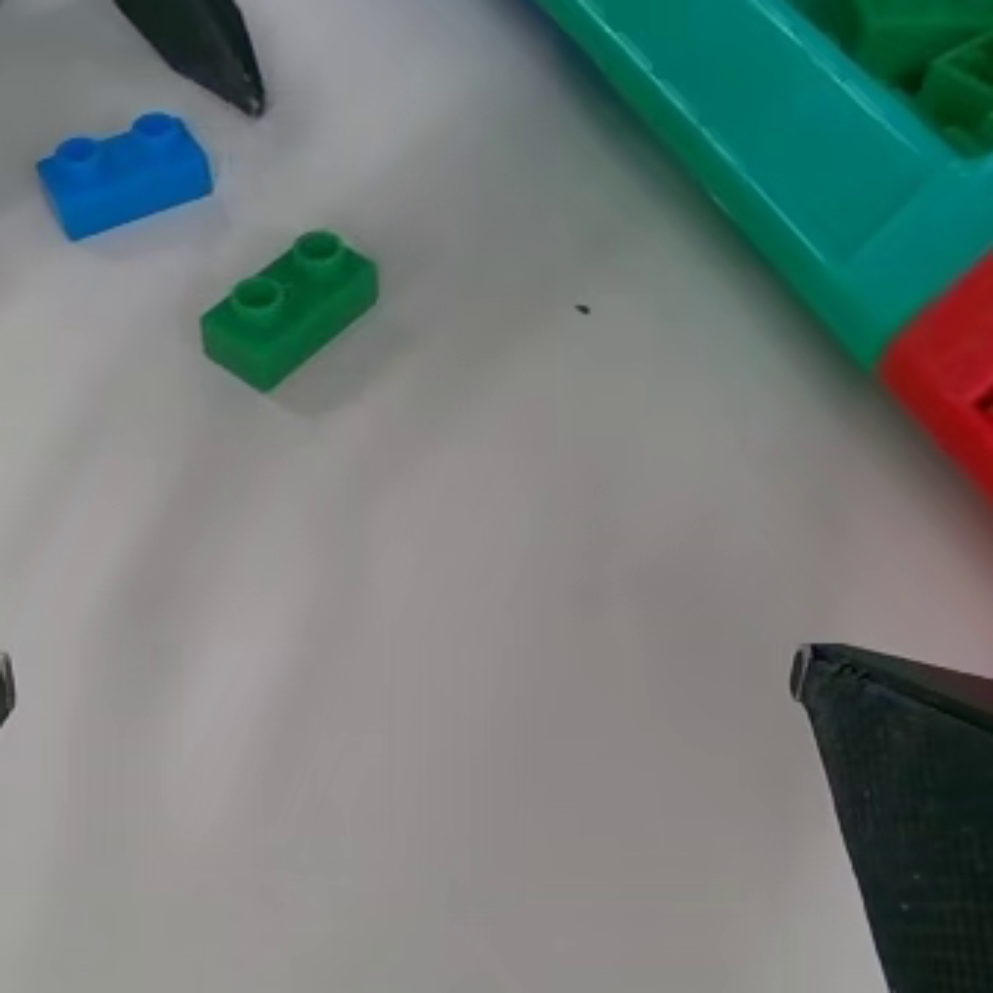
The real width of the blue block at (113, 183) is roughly 1.6 cm.
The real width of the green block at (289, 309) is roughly 1.7 cm.
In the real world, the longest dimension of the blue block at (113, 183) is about 3.2 cm.
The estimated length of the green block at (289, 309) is 3.3 cm.
